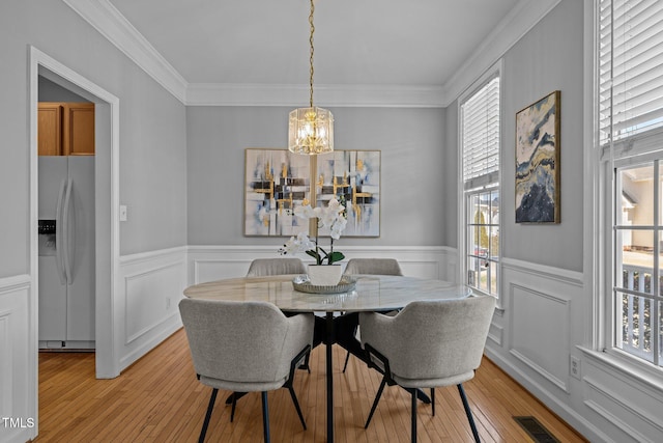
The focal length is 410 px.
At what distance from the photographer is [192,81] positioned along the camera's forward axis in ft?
14.8

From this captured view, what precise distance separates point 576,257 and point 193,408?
2504mm

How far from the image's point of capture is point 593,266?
2.18 metres

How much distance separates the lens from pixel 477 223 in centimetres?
396

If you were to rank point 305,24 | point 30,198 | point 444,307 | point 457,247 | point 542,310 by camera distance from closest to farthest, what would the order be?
point 444,307, point 30,198, point 542,310, point 305,24, point 457,247

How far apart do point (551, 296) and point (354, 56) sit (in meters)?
2.62

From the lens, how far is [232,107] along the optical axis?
4691mm

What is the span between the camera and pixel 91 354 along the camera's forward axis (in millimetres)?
3596

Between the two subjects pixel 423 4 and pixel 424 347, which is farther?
pixel 423 4

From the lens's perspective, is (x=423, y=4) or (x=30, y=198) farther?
(x=423, y=4)

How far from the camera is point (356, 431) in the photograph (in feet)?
7.54

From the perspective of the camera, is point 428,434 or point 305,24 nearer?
point 428,434

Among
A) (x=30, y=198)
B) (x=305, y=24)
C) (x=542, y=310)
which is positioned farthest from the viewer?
(x=305, y=24)

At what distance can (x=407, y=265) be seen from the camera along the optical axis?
4719 millimetres

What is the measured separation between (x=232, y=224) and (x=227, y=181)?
1.65 feet

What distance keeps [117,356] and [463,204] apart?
3.43 meters

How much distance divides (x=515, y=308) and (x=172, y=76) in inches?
152

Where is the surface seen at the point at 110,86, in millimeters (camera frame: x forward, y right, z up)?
(3102, -1678, 1022)

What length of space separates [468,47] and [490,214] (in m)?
1.49

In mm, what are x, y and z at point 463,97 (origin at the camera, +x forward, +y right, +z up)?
(4141, 1338, 1259)

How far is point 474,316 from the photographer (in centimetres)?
187

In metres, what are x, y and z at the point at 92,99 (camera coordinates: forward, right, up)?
(2.97, -1.73, 0.89)

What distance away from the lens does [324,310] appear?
1.98m
